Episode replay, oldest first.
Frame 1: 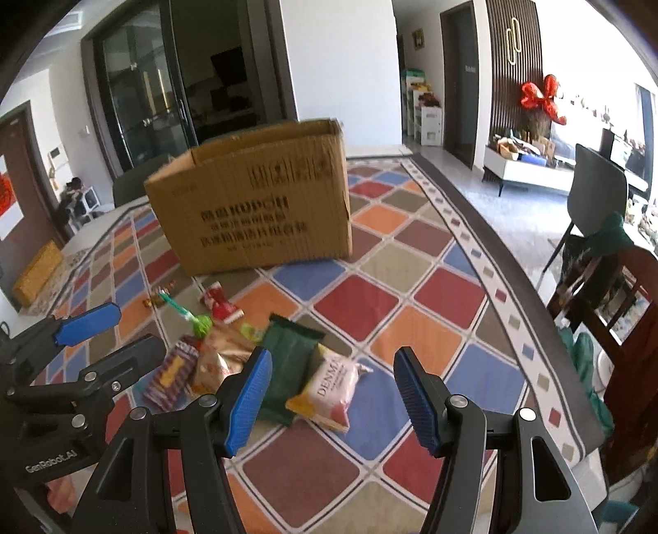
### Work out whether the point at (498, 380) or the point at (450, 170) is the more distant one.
Given the point at (498, 380) and the point at (450, 170), the farther one from the lens is the point at (450, 170).

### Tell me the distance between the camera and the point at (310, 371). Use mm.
Relative to the camera, the point at (310, 371) sits at a depth of 203mm.

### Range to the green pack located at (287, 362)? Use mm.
Measured from the camera, the green pack located at (287, 362) is 205mm away.

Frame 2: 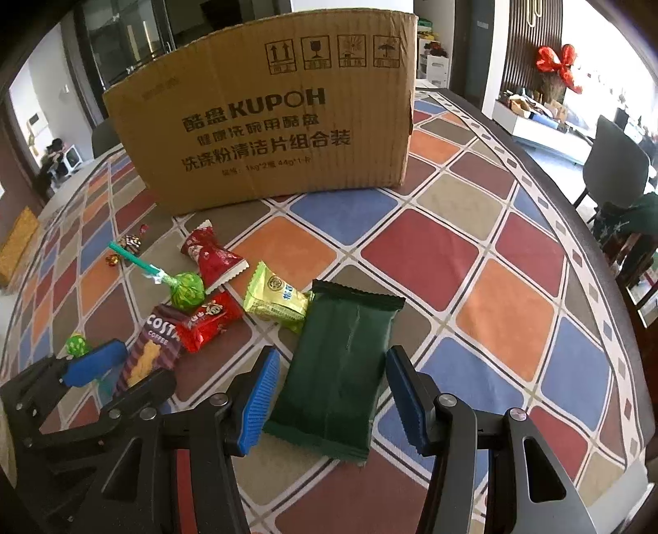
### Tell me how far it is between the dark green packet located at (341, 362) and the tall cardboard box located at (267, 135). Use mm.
The distance of the dark green packet located at (341, 362) from the tall cardboard box located at (267, 135) is about 157mm.

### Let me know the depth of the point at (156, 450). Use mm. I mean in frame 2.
The estimated depth of the point at (156, 450) from the camera is 46mm.

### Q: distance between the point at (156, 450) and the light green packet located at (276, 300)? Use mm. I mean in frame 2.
The segment joining the point at (156, 450) and the light green packet located at (276, 300) has a length of 99mm.

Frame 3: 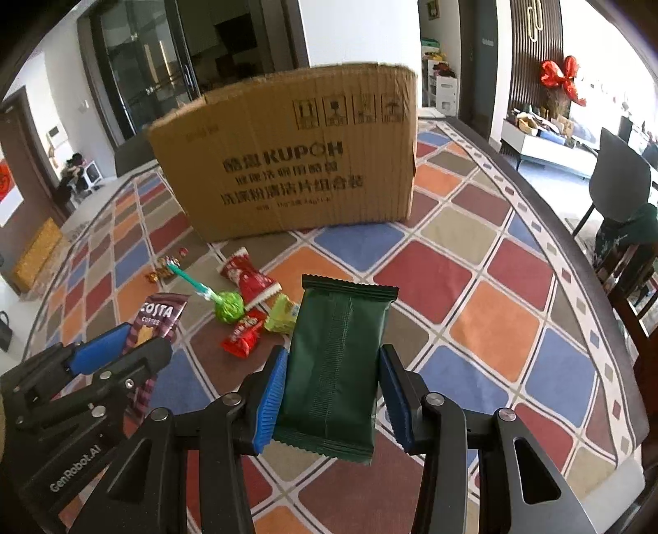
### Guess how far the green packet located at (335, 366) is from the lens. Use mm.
The depth of the green packet located at (335, 366) is 111mm.

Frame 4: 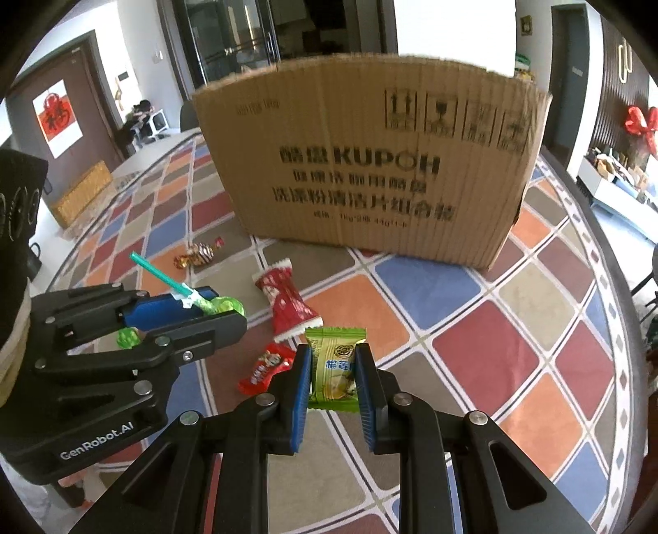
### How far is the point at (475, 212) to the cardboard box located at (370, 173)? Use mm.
The distance from the point at (475, 212) to the cardboard box located at (370, 173) is 74mm.

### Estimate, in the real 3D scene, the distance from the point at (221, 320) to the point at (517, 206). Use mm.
In the real scene, the point at (221, 320) and the point at (517, 206) are separated by 185mm, point to point.

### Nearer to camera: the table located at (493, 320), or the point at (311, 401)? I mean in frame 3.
Of the table located at (493, 320) and the point at (311, 401), the shallower in depth is the point at (311, 401).

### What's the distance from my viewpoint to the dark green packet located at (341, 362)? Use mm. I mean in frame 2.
Looking through the camera, the dark green packet located at (341, 362) is about 119mm away.

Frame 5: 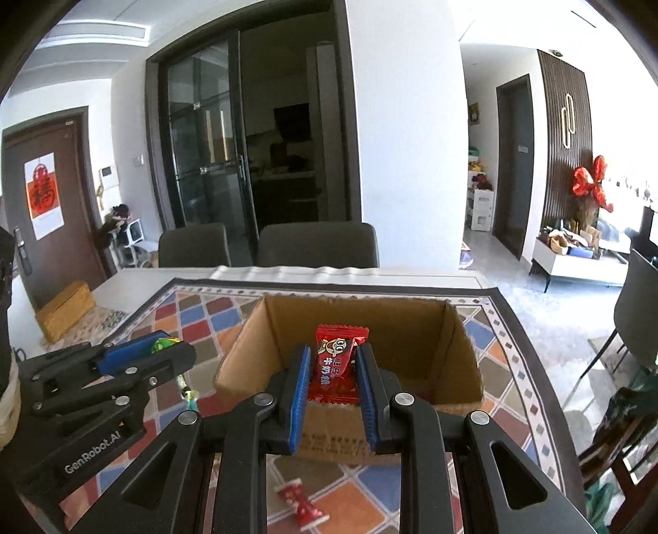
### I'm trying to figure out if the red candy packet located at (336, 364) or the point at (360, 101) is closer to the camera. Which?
Between the red candy packet located at (336, 364) and the point at (360, 101), the one more in the foreground is the red candy packet located at (336, 364).

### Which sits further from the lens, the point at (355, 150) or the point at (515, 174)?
Between the point at (515, 174) and the point at (355, 150), the one lying at greater depth is the point at (515, 174).

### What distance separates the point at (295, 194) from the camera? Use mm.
Judging by eye, the point at (295, 194) is 3331mm from the camera.

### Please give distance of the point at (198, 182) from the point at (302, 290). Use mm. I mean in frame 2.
The point at (302, 290) lies at a distance from the point at (198, 182) of about 134mm.

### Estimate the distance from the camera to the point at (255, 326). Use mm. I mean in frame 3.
The point at (255, 326) lies at roughly 180mm from the camera.

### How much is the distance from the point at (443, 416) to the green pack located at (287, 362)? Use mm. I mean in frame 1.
The direct distance between the point at (443, 416) and the green pack located at (287, 362) works out to 157mm.

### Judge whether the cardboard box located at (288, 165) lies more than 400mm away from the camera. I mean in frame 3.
no

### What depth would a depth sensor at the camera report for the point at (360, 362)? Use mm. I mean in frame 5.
The scene depth at the point at (360, 362) is 104mm.

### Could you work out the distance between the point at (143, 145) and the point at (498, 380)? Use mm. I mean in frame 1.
Measured point to point, the point at (143, 145) and the point at (498, 380) are 2243mm apart.

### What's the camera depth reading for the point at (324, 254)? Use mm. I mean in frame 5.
The z-distance from the camera to the point at (324, 254) is 745mm.

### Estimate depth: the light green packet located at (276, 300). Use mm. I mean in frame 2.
The distance from the camera to the light green packet located at (276, 300) comes out to 136mm.

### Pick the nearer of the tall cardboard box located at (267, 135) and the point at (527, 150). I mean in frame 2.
In the comparison between the tall cardboard box located at (267, 135) and the point at (527, 150), the closer to the camera is the tall cardboard box located at (267, 135).

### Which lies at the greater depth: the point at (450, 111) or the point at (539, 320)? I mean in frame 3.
Of the point at (450, 111) and the point at (539, 320), the more remote from the camera is the point at (450, 111).

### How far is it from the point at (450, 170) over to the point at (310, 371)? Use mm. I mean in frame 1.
The distance separating the point at (450, 170) and the point at (310, 371) is roughly 2845mm.

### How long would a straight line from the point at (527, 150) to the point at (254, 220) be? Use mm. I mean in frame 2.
The 3D distance between the point at (527, 150) and the point at (254, 220) comes to 2653mm.

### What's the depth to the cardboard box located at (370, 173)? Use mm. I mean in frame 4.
From the lens, the cardboard box located at (370, 173) is about 148mm away.

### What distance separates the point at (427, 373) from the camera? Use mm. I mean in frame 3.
The image puts the point at (427, 373) at a depth of 156mm.

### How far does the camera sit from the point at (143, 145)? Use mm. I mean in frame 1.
The point at (143, 145) sits 1303mm from the camera.

